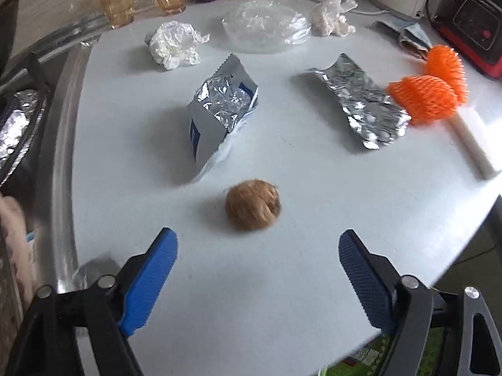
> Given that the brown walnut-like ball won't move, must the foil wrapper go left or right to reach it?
left
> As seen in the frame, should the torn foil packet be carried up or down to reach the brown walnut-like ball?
down
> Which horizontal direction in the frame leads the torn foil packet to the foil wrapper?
right
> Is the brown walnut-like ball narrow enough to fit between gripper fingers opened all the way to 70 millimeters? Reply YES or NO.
YES.
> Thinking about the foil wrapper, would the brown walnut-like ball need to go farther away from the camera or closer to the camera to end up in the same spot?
farther
